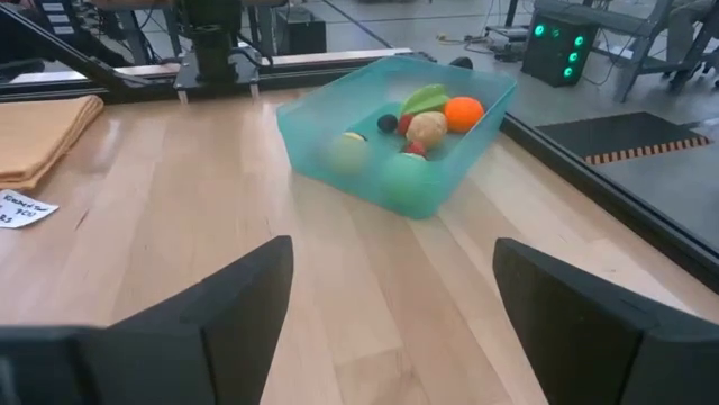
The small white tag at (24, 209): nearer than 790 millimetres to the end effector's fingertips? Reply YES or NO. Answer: YES.
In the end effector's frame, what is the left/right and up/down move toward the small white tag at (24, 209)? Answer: Left by 322 millimetres, then down by 72 millimetres.
